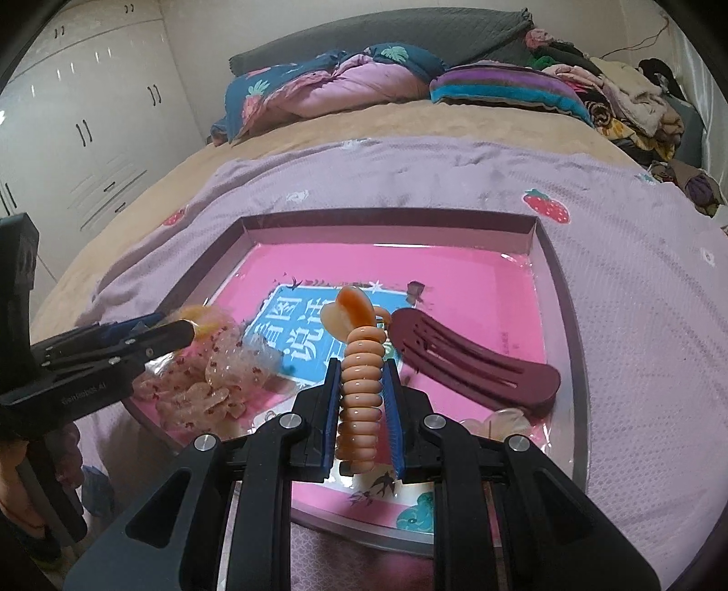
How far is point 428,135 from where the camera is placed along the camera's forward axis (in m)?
0.498

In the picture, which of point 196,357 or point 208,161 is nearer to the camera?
point 196,357

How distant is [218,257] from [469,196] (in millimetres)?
281

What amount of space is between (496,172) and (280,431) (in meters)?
0.379

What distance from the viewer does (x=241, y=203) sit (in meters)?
0.380

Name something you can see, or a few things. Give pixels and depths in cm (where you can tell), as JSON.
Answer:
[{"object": "dark red hair clip", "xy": [478, 364], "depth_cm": 14.1}, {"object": "orange spiral hair tie", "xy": [360, 387]}]

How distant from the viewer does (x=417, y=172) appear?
13.60 inches

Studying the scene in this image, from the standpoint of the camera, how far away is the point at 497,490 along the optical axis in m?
0.057

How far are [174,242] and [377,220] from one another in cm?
28.9

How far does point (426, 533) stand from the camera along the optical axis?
95 millimetres

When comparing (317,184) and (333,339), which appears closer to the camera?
(333,339)

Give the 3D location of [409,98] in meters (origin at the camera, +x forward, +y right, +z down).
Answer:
(0.925, 0.198, -0.829)

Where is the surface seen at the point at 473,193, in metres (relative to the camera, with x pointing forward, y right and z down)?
(0.282, 0.126, -0.119)

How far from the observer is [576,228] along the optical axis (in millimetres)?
213

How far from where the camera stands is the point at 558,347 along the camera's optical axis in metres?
0.133

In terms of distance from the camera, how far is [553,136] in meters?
0.454

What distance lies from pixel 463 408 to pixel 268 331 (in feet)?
0.484

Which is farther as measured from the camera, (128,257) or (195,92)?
(195,92)
